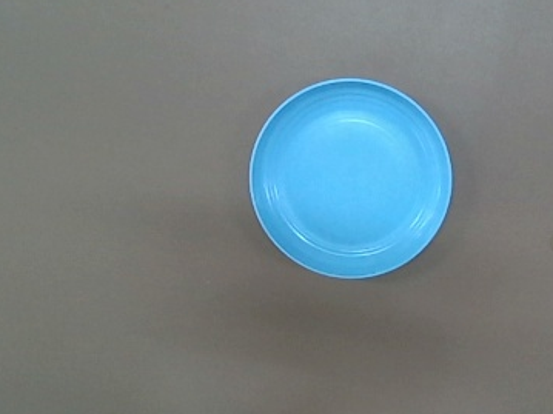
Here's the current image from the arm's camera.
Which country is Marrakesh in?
Morocco
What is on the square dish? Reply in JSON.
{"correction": "the dish is round, not square", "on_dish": "nothing"}
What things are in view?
A round dish on a plain surface
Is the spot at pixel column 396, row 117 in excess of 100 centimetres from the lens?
no
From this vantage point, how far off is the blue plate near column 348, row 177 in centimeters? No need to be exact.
The blue plate near column 348, row 177 sits 60 centimetres from the camera.
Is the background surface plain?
Yes, it's plain
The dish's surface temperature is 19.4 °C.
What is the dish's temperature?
The dish's surface temperature is 19.4 °C.
